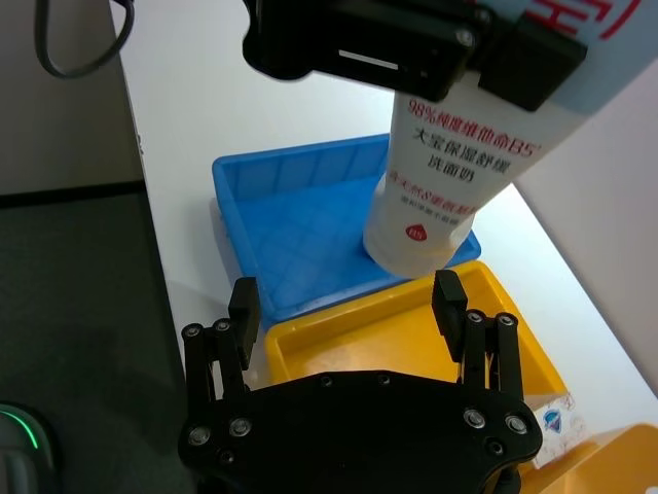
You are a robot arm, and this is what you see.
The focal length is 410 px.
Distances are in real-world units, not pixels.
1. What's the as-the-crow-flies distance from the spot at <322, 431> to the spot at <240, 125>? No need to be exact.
49 cm
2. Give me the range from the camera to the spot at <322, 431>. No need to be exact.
10 cm
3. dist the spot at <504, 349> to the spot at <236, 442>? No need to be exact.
10 cm
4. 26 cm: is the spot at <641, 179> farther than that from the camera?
yes
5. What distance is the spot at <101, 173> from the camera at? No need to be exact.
107 cm
